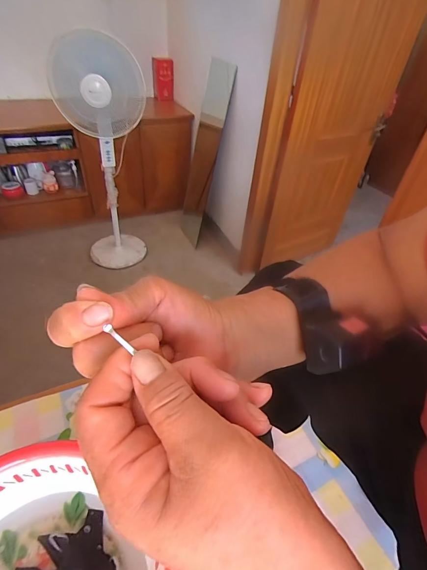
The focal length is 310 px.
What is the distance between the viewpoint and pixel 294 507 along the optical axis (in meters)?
0.113

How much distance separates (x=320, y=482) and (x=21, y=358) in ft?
5.071

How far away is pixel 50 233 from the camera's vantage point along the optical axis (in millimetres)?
2283

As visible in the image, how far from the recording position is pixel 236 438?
12.1 centimetres

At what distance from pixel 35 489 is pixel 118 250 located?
1.782m

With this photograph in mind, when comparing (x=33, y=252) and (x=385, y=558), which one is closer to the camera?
(x=385, y=558)

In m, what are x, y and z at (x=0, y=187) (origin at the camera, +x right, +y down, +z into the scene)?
(-1.326, -0.607, 1.923)

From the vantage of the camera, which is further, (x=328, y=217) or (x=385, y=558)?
(x=328, y=217)

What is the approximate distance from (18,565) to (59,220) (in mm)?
2149

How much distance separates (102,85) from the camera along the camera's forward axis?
131.3 cm

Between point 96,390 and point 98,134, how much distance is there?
1.669 metres

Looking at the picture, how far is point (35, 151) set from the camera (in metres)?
1.877

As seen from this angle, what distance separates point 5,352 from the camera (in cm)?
156.1

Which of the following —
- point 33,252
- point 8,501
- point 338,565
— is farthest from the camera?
point 33,252

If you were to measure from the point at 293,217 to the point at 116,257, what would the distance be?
1.250 meters

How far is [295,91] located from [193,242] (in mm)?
1210

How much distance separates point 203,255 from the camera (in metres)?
2.284

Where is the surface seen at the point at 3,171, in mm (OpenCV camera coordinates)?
(-1302, -700, 1910)

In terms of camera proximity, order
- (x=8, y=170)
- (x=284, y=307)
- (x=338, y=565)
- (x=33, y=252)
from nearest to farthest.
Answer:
(x=338, y=565)
(x=284, y=307)
(x=8, y=170)
(x=33, y=252)

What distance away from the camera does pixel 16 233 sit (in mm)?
2130

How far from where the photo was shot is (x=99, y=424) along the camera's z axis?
12.8cm

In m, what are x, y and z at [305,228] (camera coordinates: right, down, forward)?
(0.656, -0.404, 2.200)

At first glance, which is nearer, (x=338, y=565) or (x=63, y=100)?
(x=338, y=565)
